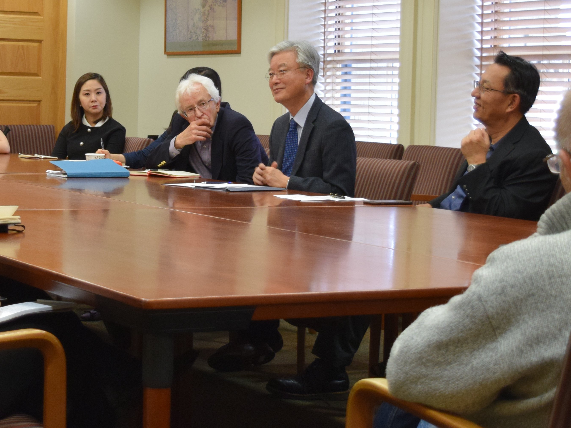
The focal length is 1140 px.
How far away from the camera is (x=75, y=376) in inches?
92.0

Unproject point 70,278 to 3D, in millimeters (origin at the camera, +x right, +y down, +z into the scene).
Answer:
(-431, 131, 2267)

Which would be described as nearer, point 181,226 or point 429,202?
point 181,226

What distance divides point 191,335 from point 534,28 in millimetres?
3825

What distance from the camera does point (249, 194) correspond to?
4.40 meters

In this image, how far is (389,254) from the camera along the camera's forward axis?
2781 mm

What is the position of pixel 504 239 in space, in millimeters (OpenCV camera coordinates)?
(598, 68, 3183)

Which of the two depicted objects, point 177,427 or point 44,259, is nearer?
point 44,259

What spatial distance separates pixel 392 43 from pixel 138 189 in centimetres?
322

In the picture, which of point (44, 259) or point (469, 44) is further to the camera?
point (469, 44)

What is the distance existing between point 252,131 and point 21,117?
473 cm

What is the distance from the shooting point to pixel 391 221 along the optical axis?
3.56 metres

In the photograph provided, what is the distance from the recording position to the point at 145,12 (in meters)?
9.41

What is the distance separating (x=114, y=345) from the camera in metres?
2.96

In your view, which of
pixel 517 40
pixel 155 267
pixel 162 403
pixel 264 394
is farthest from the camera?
pixel 517 40

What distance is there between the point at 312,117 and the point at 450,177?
5.11 ft

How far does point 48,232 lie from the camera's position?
302 cm

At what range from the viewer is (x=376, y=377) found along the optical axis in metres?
3.30

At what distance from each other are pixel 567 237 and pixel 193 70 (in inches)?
162

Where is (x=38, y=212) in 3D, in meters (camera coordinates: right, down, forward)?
(-0.77, 0.00, 3.52)

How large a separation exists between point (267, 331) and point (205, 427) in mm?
909

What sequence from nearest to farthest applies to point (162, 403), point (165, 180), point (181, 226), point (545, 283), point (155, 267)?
point (545, 283), point (162, 403), point (155, 267), point (181, 226), point (165, 180)

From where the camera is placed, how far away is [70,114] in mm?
8584
